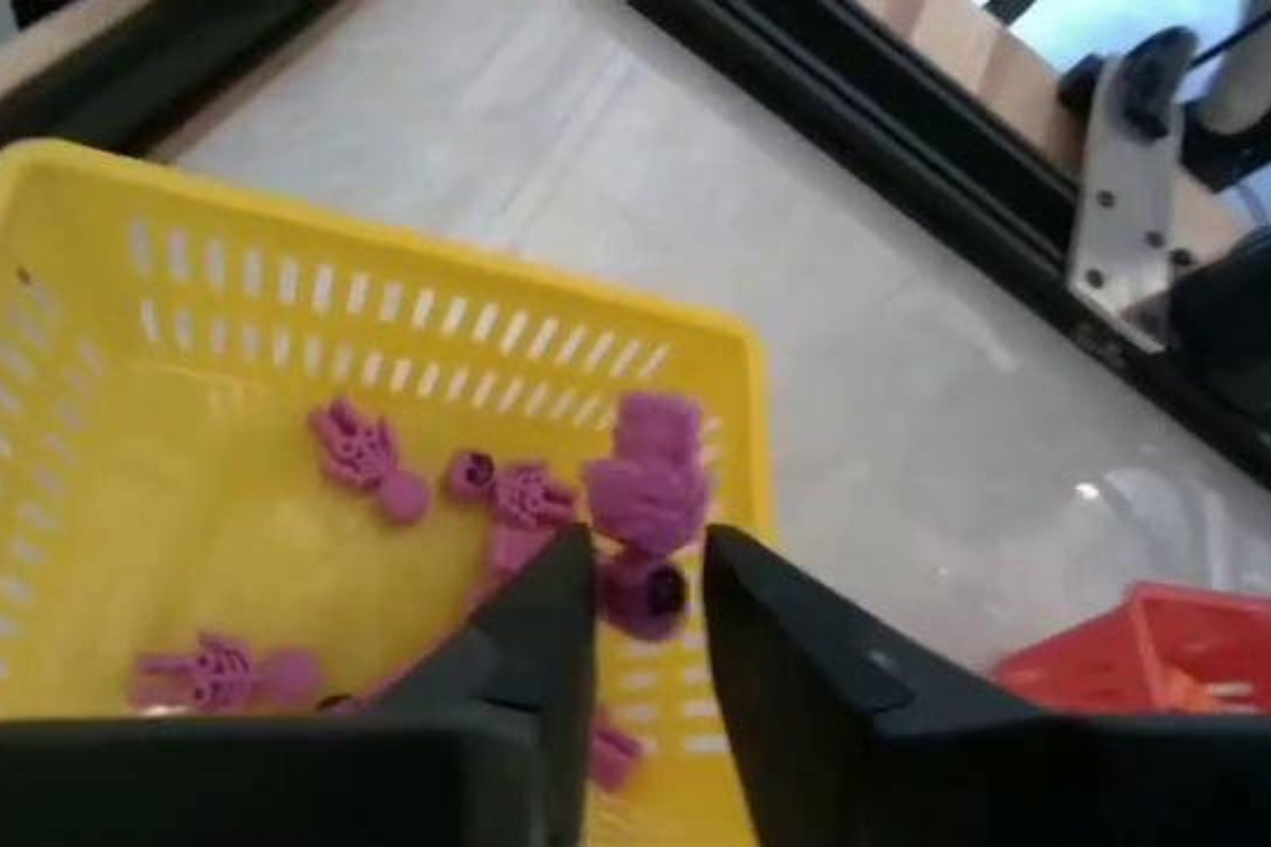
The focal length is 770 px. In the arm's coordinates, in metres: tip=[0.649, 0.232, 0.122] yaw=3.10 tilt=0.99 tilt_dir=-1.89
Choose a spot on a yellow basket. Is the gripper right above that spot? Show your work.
Yellow basket: at (92, 509)
Where the gripper would land: (649, 562)
Gap right in the picture ≈ -0.091 m
Gap up in the picture ≈ 0.032 m
Picture right, in the arm's axes = (cos(yaw), sin(yaw)) = (cos(3.10), sin(3.10)) = (-0.999, 0.042)
Picture up, in the arm's axes = (-sin(yaw), cos(yaw)) = (-0.042, -0.999)
Move = gap right · picture right + gap up · picture up = -0.091 · (-0.999, 0.042) + 0.032 · (-0.042, -0.999) = (0.090, -0.036) m
New position = tip + move = (0.649, 0.232) + (0.090, -0.036) = (0.739, 0.196) m
Length of the move = √(0.090² + (-0.036)²) = 0.097 m
Lined up (within 0.02 m)? 0.097 ≥ 0.02, so no
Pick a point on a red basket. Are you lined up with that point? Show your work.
Red basket: at (1098, 671)
Where the gripper would land: (649, 562)
Gap right in the picture ≈ 0.172 m
Gap up in the picture ≈ 0.018 m (measured parallel to the ground, though from here the point appears below the landing spot)
Picture right, in the arm's axes = (cos(yaw), sin(yaw)) = (cos(3.10), sin(3.10)) = (-0.999, 0.042)
Picture up, in the arm's axes = (-sin(yaw), cos(yaw)) = (-0.042, -0.999)
Move = gap right · picture right + gap up · picture up = 0.172 · (-0.999, 0.042) + 0.018 · (-0.042, -0.999) = (-0.173, -0.011) m
New position = tip + move = (0.649, 0.232) + (-0.173, -0.011) = (0.476, 0.221) m
Length of the move = √((-0.173)² + (-0.011)²) = 0.173 m
Lined up (within 0.02 m)? 0.173 ≥ 0.02, so no
